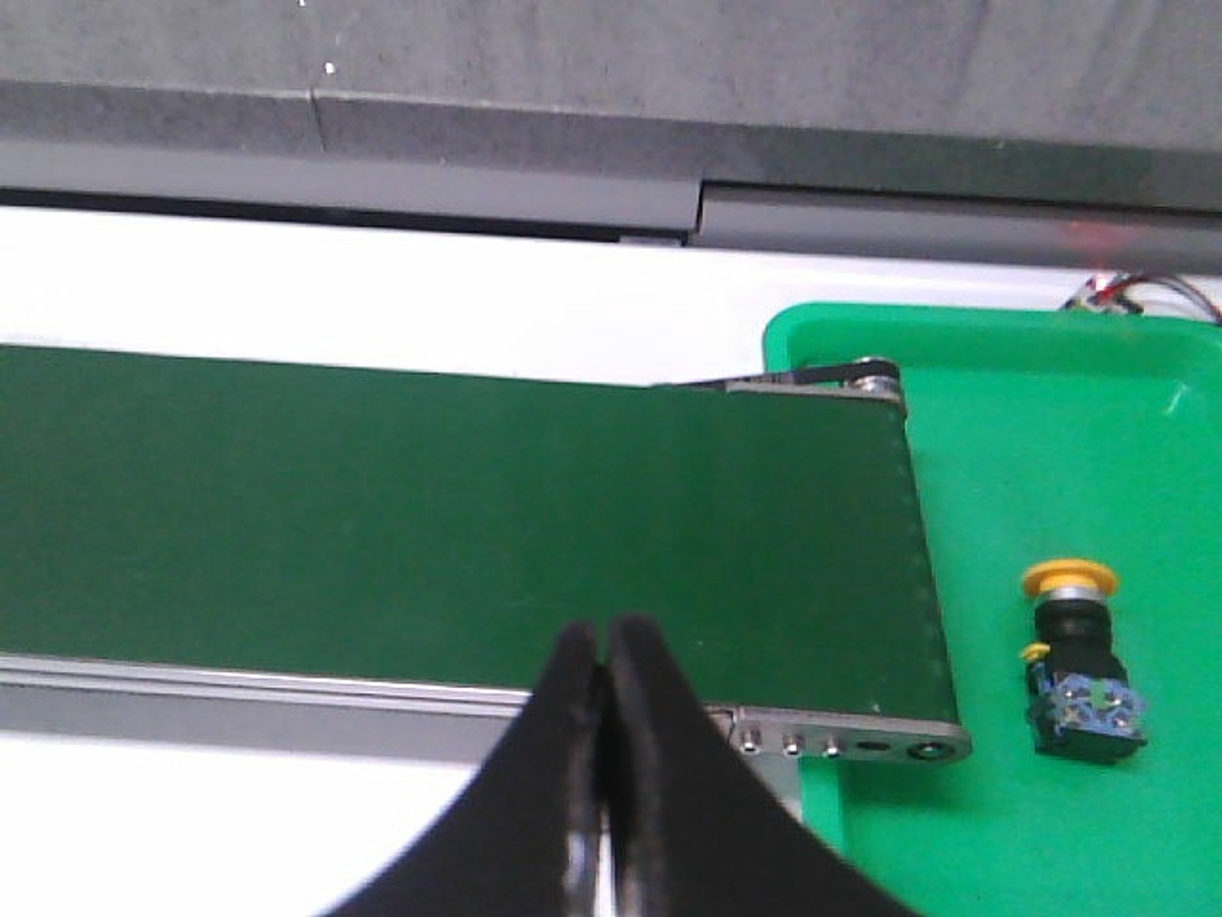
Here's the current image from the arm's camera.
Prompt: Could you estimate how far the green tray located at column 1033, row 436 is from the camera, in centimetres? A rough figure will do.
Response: Approximately 49 centimetres.

